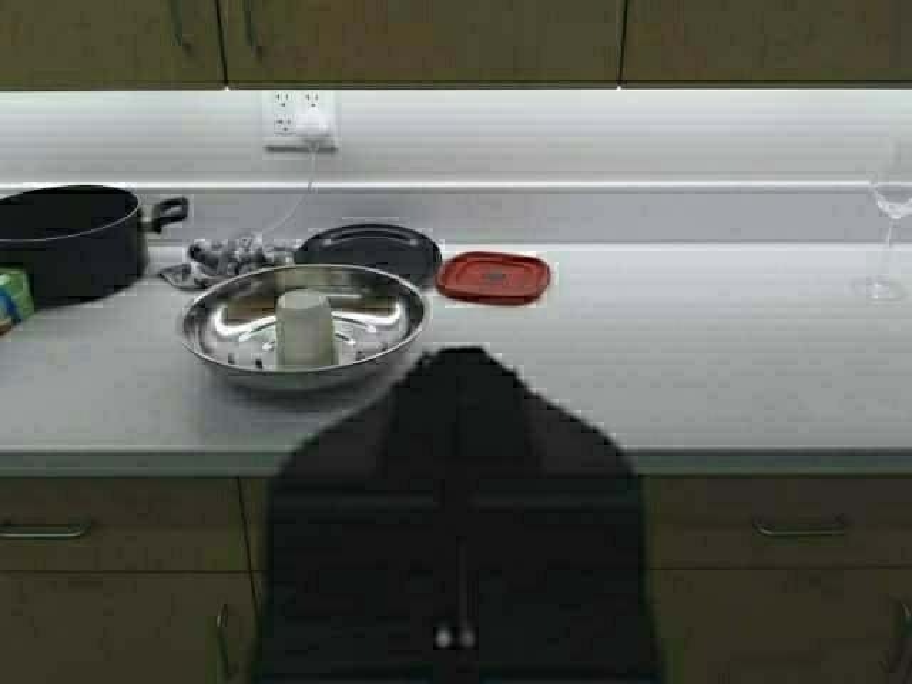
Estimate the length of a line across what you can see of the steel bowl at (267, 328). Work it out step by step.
Actual span: about 28.2 cm
Opposite edges: (178, 328), (422, 328)
Span in pixels = 422 - 178 = 244 px
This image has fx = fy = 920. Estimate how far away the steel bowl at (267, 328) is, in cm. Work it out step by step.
Distance from the camera = focal length * actual span / span in pixels = 920 * 28.2 / 244 = 106.3 cm
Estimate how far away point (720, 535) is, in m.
1.025
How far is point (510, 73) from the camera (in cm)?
102.3
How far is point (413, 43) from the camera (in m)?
1.000
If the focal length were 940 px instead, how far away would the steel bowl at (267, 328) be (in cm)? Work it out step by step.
Distance from the camera = focal length * actual span / span in pixels = 940 * 28.2 / 244 = 108.6 cm
